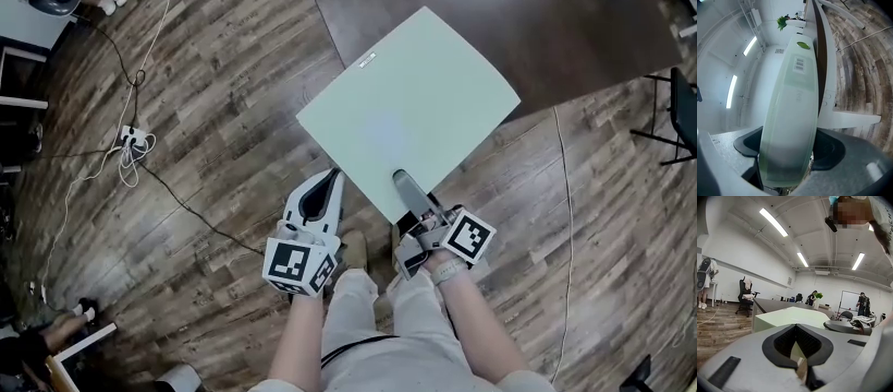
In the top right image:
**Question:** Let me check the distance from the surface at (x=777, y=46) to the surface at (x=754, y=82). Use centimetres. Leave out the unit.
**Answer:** 317.0

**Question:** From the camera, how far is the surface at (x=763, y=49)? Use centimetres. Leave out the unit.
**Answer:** 295.3

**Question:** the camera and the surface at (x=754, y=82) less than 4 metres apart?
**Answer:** yep

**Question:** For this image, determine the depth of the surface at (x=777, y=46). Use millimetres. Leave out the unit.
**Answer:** 3279

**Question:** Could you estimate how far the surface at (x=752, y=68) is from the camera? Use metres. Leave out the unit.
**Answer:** 2.509

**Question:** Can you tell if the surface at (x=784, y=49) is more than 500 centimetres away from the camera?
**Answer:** nope

